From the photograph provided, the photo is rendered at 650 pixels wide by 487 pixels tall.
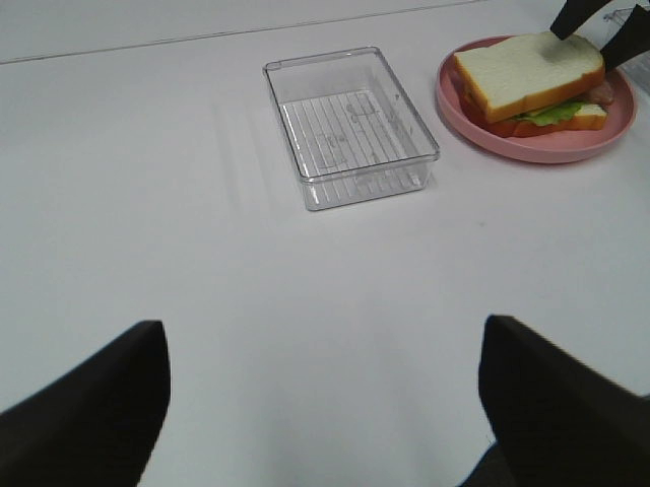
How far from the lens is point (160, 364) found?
11.4cm

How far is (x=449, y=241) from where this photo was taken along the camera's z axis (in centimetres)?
45.0

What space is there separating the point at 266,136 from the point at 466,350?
303 millimetres

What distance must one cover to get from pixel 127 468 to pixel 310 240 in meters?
0.356

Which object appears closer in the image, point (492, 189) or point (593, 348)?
point (593, 348)

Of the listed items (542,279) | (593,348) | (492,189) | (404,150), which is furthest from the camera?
(404,150)

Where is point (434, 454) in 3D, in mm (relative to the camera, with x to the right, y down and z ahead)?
(73, 154, 334)

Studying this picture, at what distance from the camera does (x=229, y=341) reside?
38.7 centimetres

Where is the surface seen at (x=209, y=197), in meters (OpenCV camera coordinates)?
(-0.110, -0.023, 0.487)

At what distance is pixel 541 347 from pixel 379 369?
0.935ft

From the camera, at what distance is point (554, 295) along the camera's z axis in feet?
1.356

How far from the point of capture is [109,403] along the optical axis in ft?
0.294

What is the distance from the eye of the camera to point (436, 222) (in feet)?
1.527

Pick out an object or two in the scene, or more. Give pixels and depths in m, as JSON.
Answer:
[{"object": "sandwich", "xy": [528, 87], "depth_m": 0.509}, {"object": "plate", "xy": [528, 153], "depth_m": 0.498}]

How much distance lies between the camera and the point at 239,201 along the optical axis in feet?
1.586

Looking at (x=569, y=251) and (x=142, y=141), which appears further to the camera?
(x=142, y=141)

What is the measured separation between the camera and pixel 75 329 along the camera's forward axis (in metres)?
0.395

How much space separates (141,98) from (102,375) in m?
0.555
